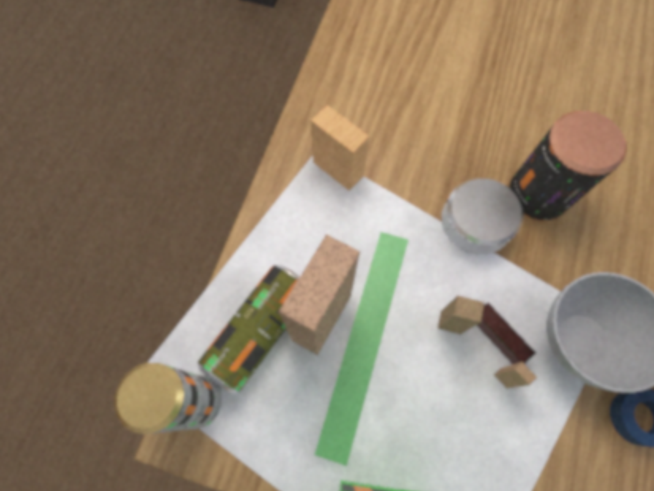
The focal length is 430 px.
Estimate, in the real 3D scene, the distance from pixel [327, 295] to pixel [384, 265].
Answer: 0.169 m
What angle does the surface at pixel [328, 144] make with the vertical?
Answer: 1 degree
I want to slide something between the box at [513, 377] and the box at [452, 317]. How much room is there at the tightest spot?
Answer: 0.053 m
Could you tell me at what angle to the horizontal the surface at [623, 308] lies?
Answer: 58 degrees
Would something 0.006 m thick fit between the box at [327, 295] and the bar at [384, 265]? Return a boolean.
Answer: true
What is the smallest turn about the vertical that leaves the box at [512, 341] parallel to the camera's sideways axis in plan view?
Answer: 51 degrees
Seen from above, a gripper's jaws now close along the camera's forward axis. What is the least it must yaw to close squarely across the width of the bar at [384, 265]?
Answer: 73 degrees
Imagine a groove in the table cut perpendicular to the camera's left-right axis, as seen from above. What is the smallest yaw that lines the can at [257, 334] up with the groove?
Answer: 35 degrees
